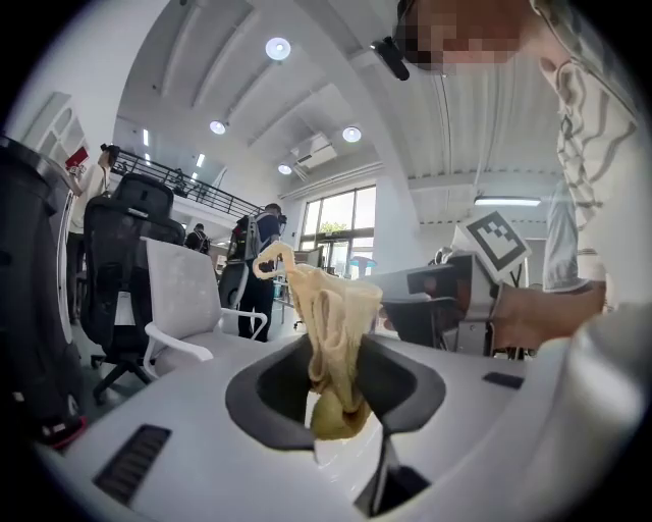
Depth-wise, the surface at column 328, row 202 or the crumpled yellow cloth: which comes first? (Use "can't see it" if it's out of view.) crumpled yellow cloth
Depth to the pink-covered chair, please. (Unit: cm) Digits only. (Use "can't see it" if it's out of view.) can't see it
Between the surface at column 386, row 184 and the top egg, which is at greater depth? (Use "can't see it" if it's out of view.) can't see it
